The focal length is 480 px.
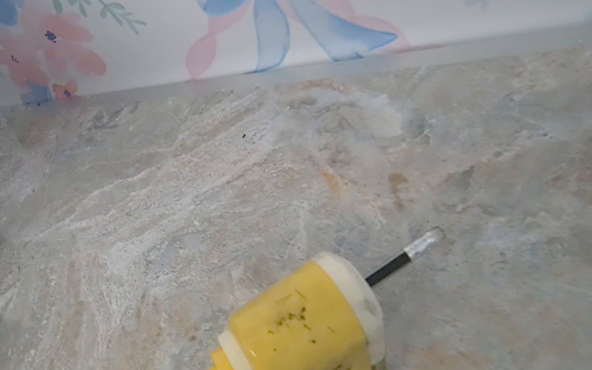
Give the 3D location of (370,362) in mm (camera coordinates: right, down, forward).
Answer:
(35, 83, 247)

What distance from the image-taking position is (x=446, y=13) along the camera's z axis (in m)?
0.443

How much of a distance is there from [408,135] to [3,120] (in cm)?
44.1

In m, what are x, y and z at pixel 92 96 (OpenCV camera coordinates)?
(-0.234, -0.097, 0.534)

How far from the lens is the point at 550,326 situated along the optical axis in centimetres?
28.8

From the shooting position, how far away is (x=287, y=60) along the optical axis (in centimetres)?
48.3

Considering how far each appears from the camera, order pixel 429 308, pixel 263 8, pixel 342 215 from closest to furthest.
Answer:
1. pixel 429 308
2. pixel 342 215
3. pixel 263 8

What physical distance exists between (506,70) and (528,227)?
0.124 meters

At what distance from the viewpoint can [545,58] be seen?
1.324ft

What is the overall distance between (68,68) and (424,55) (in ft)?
1.160

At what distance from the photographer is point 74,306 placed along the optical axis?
34.3 cm

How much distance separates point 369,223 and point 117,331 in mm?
190

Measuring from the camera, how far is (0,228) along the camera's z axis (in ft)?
1.357

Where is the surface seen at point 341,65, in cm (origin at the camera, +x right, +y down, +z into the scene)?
(3.0, -8.9, 44.6)

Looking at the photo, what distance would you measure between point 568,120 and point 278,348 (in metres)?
0.249

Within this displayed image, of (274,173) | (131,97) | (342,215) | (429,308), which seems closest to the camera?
(429,308)

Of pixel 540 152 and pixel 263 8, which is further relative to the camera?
pixel 263 8

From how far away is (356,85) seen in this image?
42.6 cm

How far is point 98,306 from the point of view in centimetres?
34.0

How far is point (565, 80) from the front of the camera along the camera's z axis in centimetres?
38.8

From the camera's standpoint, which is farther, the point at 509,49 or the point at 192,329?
the point at 509,49

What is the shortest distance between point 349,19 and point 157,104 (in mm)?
182

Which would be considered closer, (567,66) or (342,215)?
(342,215)
